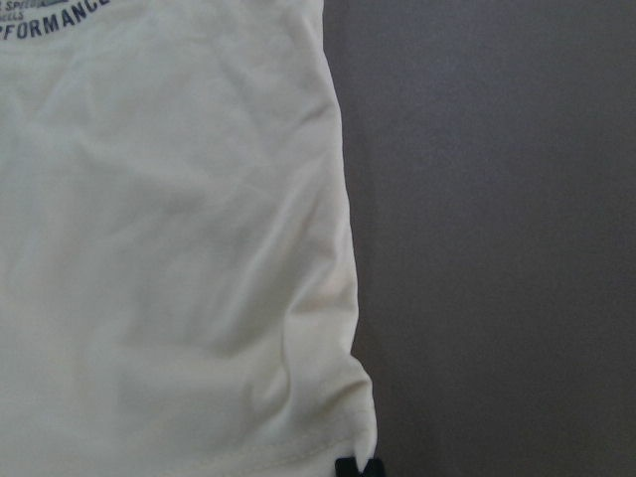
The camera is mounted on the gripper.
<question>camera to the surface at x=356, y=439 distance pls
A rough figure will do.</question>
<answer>0.15 metres</answer>
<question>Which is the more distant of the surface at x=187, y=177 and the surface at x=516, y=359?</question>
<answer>the surface at x=187, y=177</answer>
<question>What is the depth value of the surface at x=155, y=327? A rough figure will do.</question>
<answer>0.18 metres</answer>
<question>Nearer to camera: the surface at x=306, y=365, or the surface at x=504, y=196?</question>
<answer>the surface at x=306, y=365</answer>
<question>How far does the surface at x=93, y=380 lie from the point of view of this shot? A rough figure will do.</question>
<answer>0.17 metres</answer>
